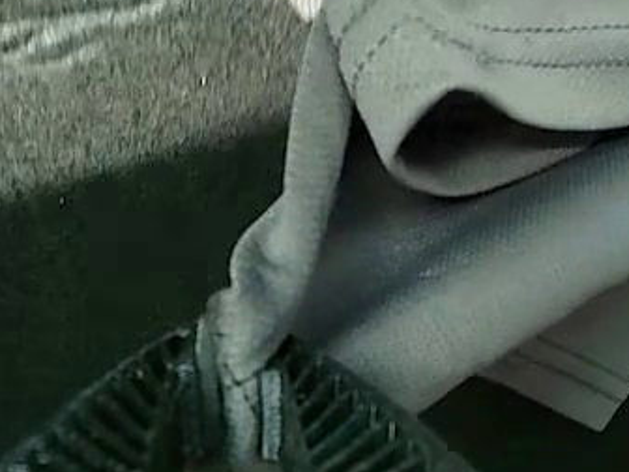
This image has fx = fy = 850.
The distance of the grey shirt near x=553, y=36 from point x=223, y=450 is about 10 cm.
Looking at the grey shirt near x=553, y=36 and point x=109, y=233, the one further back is point x=109, y=233.
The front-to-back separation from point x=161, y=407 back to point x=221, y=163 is 10 cm.
